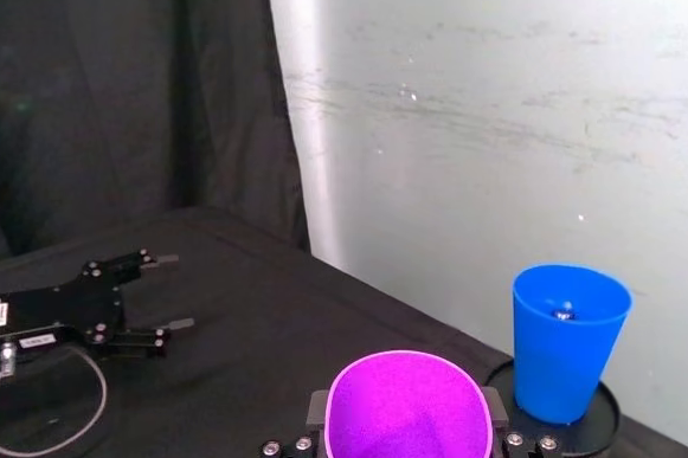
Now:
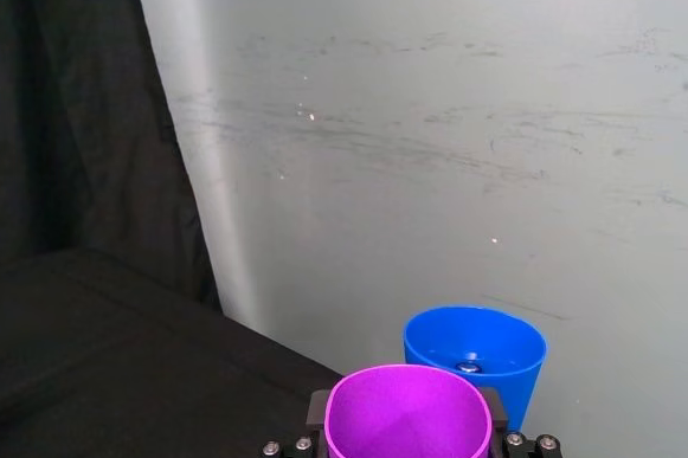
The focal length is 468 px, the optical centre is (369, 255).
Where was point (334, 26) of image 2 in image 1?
[442, 14]
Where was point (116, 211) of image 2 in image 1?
[234, 176]
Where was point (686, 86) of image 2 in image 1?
out of view
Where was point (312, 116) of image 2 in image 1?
[413, 96]
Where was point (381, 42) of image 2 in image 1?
[487, 29]
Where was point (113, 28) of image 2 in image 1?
[243, 14]
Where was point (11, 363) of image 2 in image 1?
[171, 292]
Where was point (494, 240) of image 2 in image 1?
[580, 217]
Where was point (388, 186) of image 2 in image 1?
[482, 163]
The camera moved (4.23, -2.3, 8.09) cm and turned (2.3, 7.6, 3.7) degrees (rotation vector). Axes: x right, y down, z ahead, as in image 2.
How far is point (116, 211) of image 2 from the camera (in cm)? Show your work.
In image 1: (234, 176)
Lens distortion: small
With the camera's turn undone = (234, 176) rotated by (-2.3, -7.6, -3.7) degrees = (160, 203)
Disparity in x = 160 − 116 = 44 px
Pixels from centre = 160 − 369 = -209 px
Depth = (focal length × move right − pixels from centre × move ahead) ÷ disparity = (468 × 4.23 − (-209) × 8.09) ÷ 44 = (1979.64 − (-1690.81)) ÷ 44 = 3670.45 ÷ 44 = 83.4 cm
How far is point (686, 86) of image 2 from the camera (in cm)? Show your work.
In image 1: out of view, so can't triangulate
Estimated depth ≈ 44.6 cm
